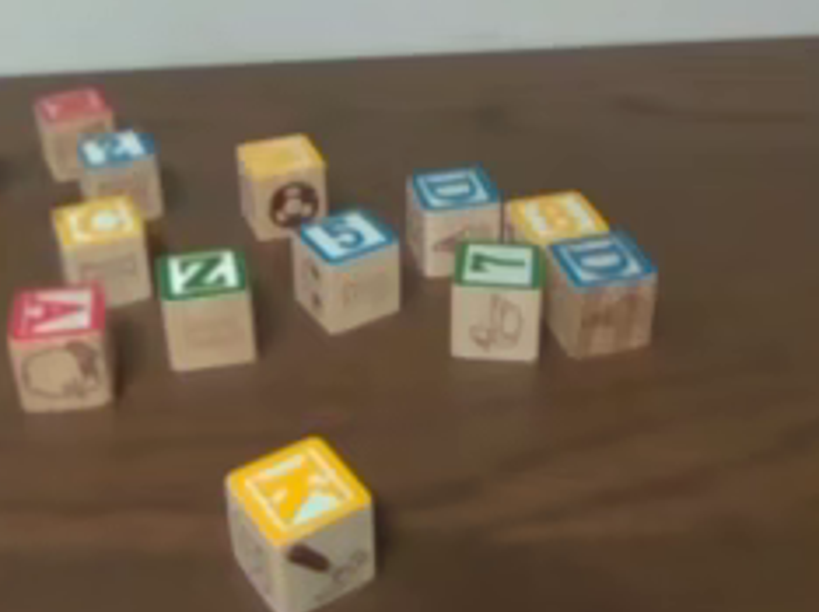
[request] If this photo were turned upside down, which would then appear lower in it: the yellow block at pixel [299, 487] or the green-edged block at pixel [197, 274]?
[reply] the green-edged block
[request] Which of the image's two halves, right or left, should you print if you want the green-edged block at pixel [197, 274] out of the print?
[reply] right
